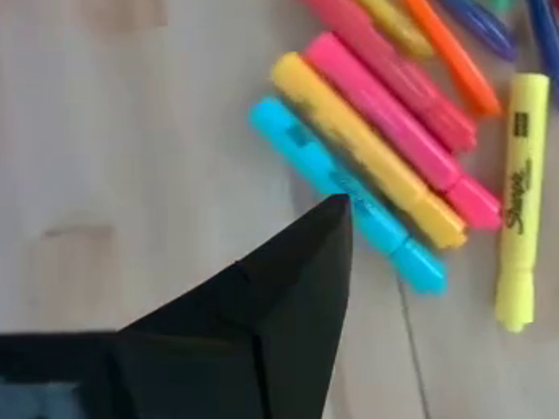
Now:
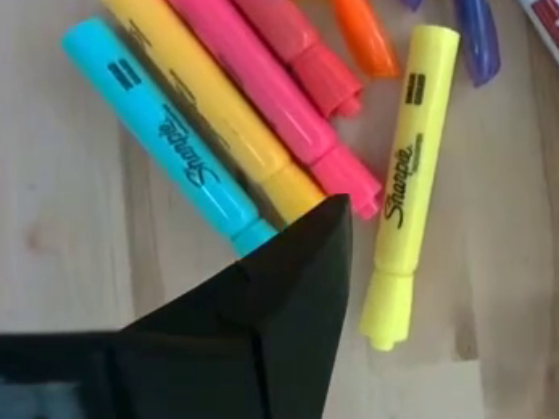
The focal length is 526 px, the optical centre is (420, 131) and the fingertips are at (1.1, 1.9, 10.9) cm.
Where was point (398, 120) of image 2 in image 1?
[508, 150]
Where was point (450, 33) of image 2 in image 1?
[542, 78]
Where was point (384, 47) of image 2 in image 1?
[491, 94]
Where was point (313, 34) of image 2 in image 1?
[435, 90]
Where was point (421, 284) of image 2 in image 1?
[539, 277]
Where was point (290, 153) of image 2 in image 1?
[428, 185]
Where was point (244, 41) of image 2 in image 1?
[385, 101]
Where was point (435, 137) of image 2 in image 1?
[540, 161]
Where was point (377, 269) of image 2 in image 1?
[504, 267]
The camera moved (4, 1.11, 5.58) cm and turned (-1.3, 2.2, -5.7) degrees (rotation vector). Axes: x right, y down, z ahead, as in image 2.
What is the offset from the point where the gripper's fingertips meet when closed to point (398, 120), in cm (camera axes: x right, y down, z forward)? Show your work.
Same point in image 1: (508, 150)
Lens distortion: small
Without the rotation = (508, 150) rotated by (1.3, -2.2, 5.7) degrees = (486, 146)
Shift in x = 486 - 398 = 88 px
Pixels from centre = 486 - 420 = 66 px
Depth = (focal length * move right - pixels from centre * move ahead) / shift = (526 * 4 - 66 * 5.58) / 88 = (2104 - 368.28) / 88 = 1735.72 / 88 = 19.7 cm
Right of the camera = (x - centre x) * depth / focal length = (398 - 420) * 19.7 / 526 = -0.8 cm
Down from the camera = (y - centre y) * depth / focal length = (120 - 131) * 19.7 / 526 = -0.4 cm
From the fingertips = (right, down, depth) - fingertips = (-0.8, -0.4, 19.7) - (1.1, 1.9, 10.9) = (-1.9, -2.3, 8.8) cm
Is that point where the fingertips would close? no
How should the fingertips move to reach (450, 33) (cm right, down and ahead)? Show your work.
Same point in image 1: (542, 78)
Lens distortion: small
Without the rotation = (542, 78) rotated by (1.3, -2.2, 5.7) degrees = (526, 78)
Shift in x = 526 - 450 = 76 px
Pixels from centre = 526 - 420 = 106 px
Depth = (focal length * move right - pixels from centre * move ahead) / shift = (526 * 4 - 106 * 5.58) / 76 = (2104 - 591.48) / 76 = 1512.52 / 76 = 19.9 cm
Right of the camera = (x - centre x) * depth / focal length = (450 - 420) * 19.9 / 526 = 1.1 cm
Down from the camera = (y - centre y) * depth / focal length = (33 - 131) * 19.9 / 526 = -3.7 cm
From the fingertips = (right, down, depth) - fingertips = (1.1, -3.7, 19.9) - (1.1, 1.9, 10.9) = (0.0, -5.6, 9.0) cm
Is that point where the fingertips would close? no
